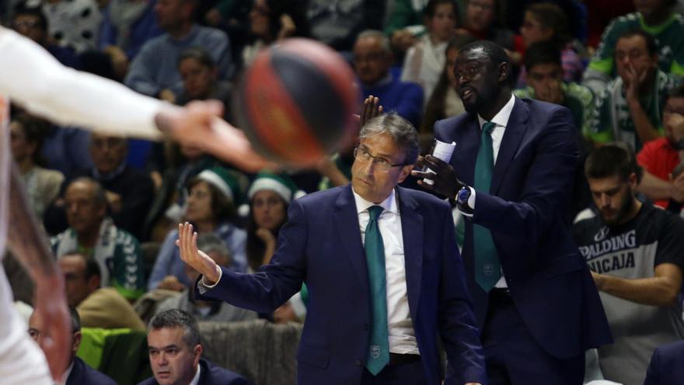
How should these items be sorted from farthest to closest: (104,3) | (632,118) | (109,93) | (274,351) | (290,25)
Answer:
(104,3) → (290,25) → (632,118) → (274,351) → (109,93)

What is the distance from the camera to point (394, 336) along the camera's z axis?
988 cm

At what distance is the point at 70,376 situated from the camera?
12.6m

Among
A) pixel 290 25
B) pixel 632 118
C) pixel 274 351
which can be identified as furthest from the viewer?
pixel 290 25

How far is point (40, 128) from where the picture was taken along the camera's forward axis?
19.7 meters

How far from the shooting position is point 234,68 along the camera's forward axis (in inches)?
863

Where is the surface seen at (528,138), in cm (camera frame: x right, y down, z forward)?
(80, -23, 1072)

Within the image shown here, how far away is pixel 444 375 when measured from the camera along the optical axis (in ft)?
39.6

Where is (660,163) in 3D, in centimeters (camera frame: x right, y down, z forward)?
(198, -18, 1560)

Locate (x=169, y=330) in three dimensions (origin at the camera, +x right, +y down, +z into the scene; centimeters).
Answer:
(-86, 69, 1257)

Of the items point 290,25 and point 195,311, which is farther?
point 290,25

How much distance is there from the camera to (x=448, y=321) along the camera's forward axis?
400 inches

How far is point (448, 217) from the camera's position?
33.8 feet

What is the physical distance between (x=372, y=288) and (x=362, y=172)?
0.47m

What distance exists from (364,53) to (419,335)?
858 cm

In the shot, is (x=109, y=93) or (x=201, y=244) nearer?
(x=109, y=93)

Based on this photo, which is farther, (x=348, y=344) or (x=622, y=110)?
(x=622, y=110)

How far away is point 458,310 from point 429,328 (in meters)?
0.27

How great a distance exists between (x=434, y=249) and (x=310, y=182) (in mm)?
8309

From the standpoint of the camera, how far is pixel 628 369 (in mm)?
12742

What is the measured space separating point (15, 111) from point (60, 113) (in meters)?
15.2

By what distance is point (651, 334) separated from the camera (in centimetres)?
1295

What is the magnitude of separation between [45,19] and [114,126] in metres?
17.2
